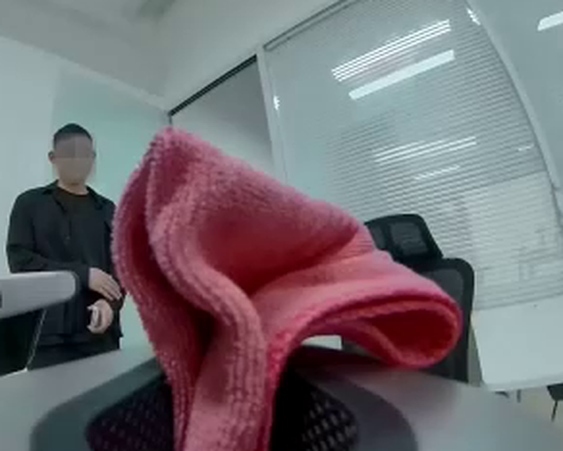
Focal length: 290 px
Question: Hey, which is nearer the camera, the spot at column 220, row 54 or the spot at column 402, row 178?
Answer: The spot at column 402, row 178.

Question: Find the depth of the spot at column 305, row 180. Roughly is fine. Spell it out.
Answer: Five feet.

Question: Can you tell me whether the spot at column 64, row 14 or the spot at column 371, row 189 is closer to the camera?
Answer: The spot at column 371, row 189.

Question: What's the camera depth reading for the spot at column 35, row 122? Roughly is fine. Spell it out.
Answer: Four feet.

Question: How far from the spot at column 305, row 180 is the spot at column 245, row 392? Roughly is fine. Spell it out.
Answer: Five feet.

